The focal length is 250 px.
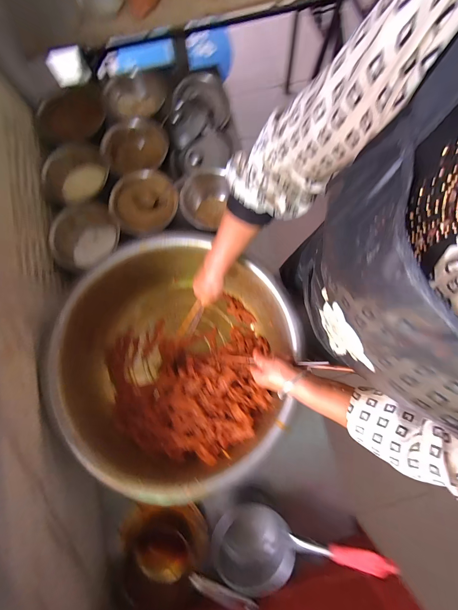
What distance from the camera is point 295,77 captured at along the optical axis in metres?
1.653

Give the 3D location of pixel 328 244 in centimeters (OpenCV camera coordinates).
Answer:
(10.1, -6.2, 25.6)

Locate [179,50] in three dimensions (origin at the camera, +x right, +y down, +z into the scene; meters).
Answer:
(-0.297, -1.522, 1.494)

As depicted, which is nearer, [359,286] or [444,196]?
[444,196]

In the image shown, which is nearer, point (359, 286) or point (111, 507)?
point (359, 286)

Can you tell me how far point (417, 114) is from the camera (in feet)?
0.535

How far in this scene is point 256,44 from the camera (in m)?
1.326

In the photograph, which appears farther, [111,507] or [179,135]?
[179,135]

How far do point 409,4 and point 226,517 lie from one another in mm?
807

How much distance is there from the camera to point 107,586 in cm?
54.4

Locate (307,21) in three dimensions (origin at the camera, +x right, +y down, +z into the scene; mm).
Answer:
(403, -1450, 1279)

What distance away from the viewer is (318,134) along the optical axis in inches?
9.76

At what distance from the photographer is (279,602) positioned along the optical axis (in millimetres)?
534

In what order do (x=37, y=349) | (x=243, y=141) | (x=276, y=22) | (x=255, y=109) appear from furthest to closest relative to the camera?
1. (x=255, y=109)
2. (x=243, y=141)
3. (x=276, y=22)
4. (x=37, y=349)

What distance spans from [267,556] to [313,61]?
2.383 m

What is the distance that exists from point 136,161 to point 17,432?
0.828 metres

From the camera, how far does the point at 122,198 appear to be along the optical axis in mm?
697

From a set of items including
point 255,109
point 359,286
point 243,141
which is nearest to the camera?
point 359,286

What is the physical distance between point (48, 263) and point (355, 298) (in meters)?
0.712

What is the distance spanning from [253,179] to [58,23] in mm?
986

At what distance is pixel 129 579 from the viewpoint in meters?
0.559

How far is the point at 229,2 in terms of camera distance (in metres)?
0.763

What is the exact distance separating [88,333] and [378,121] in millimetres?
665
